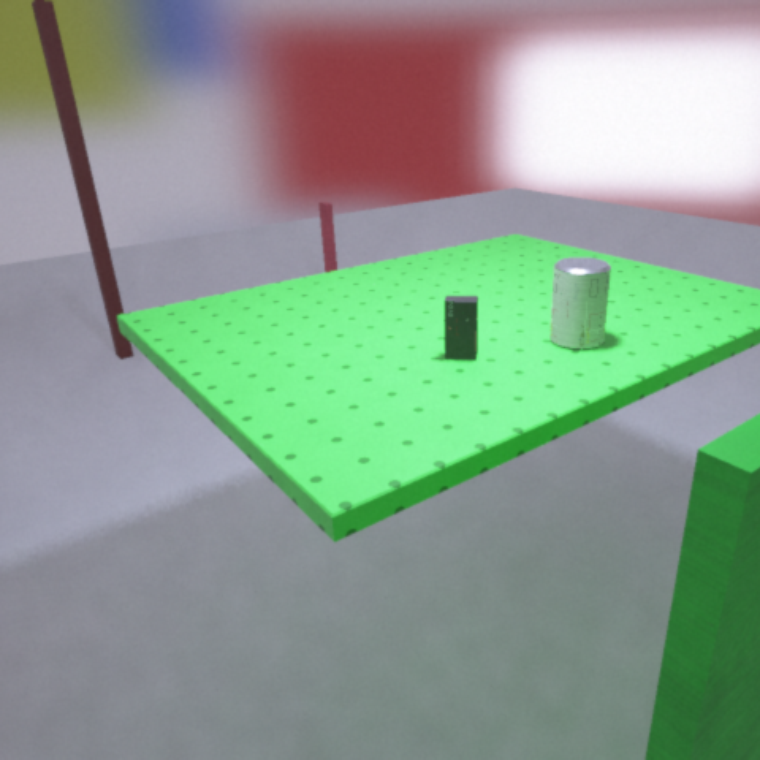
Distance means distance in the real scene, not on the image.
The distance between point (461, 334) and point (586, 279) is 0.173 metres.
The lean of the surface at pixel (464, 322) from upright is 0°.
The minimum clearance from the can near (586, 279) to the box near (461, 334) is 0.107 metres.
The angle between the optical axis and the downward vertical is 65°.
